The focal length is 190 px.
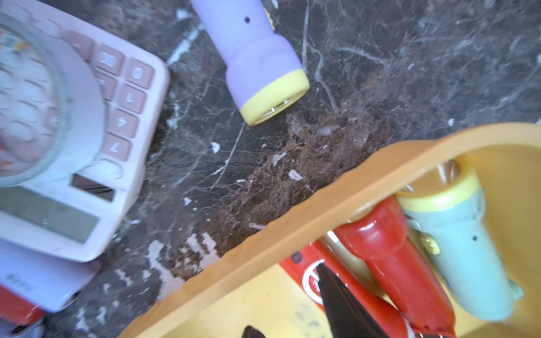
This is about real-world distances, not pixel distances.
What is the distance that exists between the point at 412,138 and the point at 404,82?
0.039 meters

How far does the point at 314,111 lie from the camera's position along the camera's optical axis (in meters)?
0.145

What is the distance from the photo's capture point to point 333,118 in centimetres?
14.5

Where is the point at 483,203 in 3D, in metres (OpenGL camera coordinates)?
(0.124, -0.019, -0.108)

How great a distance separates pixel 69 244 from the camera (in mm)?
130

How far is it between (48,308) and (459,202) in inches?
11.29

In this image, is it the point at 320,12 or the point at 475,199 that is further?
the point at 320,12

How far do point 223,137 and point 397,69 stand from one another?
0.137 metres

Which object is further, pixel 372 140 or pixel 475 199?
pixel 372 140

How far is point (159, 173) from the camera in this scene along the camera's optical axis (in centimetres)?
15.6

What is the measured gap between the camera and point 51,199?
12.5 centimetres

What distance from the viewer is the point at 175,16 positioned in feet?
0.438

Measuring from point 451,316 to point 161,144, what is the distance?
238 millimetres

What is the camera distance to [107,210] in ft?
0.438

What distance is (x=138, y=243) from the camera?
0.553 feet

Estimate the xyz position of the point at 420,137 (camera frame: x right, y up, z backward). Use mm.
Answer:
(120, 22, -146)

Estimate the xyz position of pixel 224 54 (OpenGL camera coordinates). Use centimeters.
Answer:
(-2.7, 6.8, -12.2)

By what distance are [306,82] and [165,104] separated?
0.106 metres

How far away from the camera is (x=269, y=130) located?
0.148 meters

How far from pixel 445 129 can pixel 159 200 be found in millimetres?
234

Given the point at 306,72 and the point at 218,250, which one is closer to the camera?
the point at 306,72
